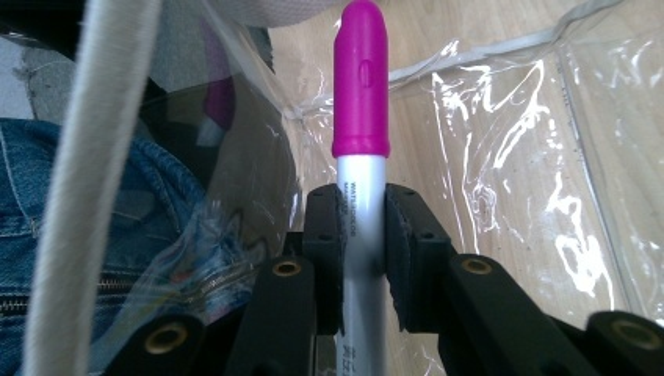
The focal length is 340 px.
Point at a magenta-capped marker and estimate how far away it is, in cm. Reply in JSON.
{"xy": [360, 43], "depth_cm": 10.8}
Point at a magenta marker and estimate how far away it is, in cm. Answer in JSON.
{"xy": [360, 144], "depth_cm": 10.4}
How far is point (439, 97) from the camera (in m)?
0.25
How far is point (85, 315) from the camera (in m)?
0.07
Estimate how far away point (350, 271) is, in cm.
10.1
